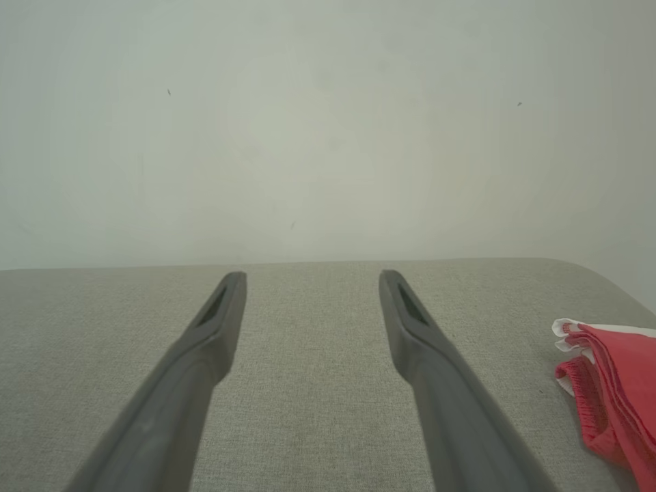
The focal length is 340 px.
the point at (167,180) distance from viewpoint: 58.9 centimetres.
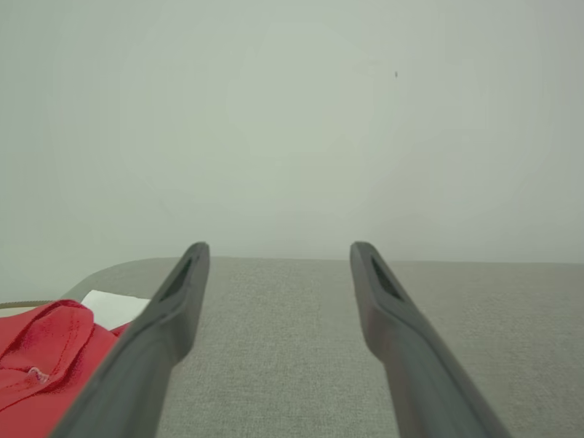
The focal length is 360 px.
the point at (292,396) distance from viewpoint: 25.8 centimetres.
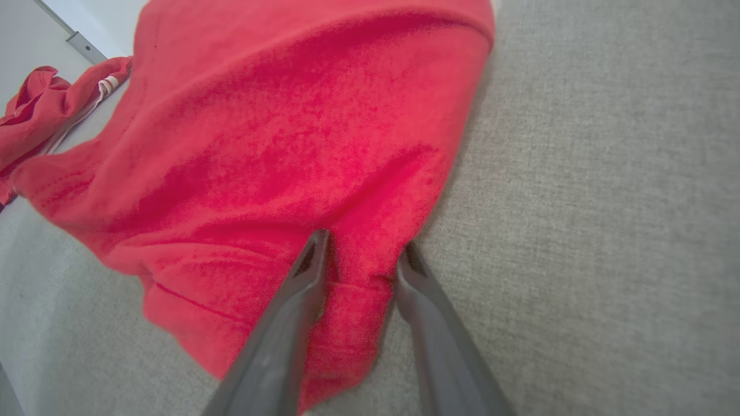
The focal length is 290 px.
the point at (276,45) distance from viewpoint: 9.3 centimetres.
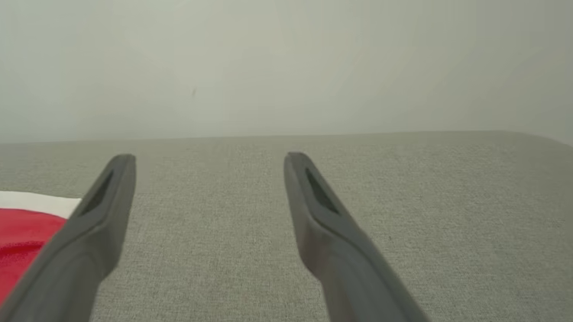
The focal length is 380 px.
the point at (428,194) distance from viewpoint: 34.5 centimetres.
